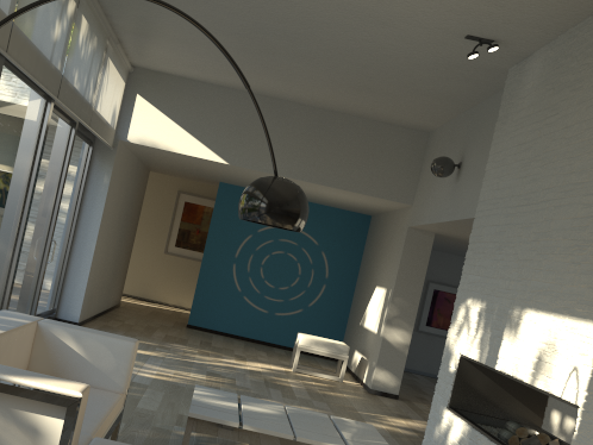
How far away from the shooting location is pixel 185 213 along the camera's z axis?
63.1 ft

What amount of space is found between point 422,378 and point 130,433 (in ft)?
32.9

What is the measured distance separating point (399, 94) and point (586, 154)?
451cm

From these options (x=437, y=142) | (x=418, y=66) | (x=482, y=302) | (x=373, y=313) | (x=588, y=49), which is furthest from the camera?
(x=373, y=313)

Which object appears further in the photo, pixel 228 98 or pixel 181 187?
pixel 181 187

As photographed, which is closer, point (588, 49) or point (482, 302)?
point (588, 49)

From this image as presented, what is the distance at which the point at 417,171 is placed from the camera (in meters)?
12.2

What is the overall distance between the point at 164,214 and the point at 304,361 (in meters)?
5.86

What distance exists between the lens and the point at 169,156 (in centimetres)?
1279

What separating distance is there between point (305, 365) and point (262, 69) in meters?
4.27

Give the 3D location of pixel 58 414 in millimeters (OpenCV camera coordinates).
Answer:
(-803, 650, 3501)

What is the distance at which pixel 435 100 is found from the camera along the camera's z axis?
10158 mm

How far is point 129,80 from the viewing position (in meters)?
12.0

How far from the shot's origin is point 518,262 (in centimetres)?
668

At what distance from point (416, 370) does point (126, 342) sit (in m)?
11.6

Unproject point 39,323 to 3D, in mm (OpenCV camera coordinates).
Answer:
(-1352, 529, 5467)

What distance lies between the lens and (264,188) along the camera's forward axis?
4.13 meters

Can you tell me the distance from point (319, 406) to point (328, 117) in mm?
3686

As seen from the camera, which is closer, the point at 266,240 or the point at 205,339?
the point at 205,339

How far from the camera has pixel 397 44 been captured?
819 cm

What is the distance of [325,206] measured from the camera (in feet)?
51.0

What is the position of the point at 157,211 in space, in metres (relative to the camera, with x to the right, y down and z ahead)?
(-2.54, -0.21, 19.21)

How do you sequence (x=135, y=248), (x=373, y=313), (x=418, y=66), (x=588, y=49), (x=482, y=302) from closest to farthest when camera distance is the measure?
1. (x=588, y=49)
2. (x=482, y=302)
3. (x=418, y=66)
4. (x=373, y=313)
5. (x=135, y=248)
